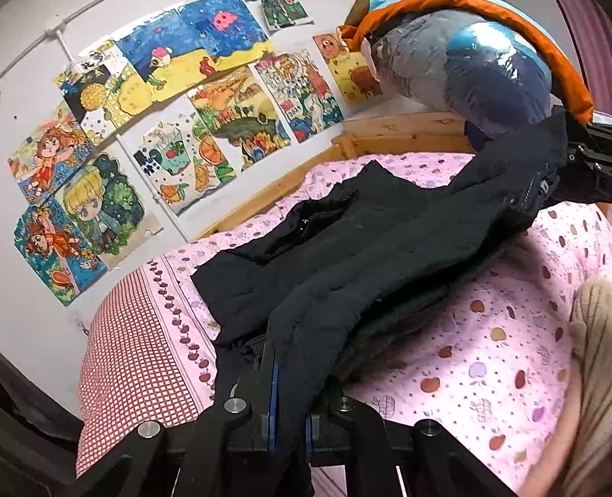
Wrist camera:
<question>In this image, is point (x=492, y=139) over 1000 mm away from the camera?</question>
<answer>no</answer>
<question>Please tell me the depth of point (x=156, y=360) as seen from the camera. Tell me briefly.</question>
<answer>Looks like 382 mm.</answer>
<question>Compute the depth of point (x=401, y=173) in camera coordinates. Tell me briefly.</question>
<answer>That's 641 mm.</answer>
<question>Along the viewing direction, how far away is point (x=124, y=193)? Tell me briefly.</question>
<answer>778 mm from the camera.</answer>
<question>Depth reading at point (x=50, y=213)? Tell me briefly.</question>
<answer>It's about 643 mm away.</answer>
<question>What is the depth value of point (x=453, y=405)? Tell me briefly.</question>
<answer>Roughly 203 mm.</answer>
<question>From where this photo was taken, how far away is point (x=441, y=163)? Tell me briefly.</question>
<answer>The depth is 581 mm.</answer>
<question>Can you measure point (x=453, y=405) to point (x=156, y=360)? Tell me briefly.</question>
<answer>That's roughly 425 mm.</answer>
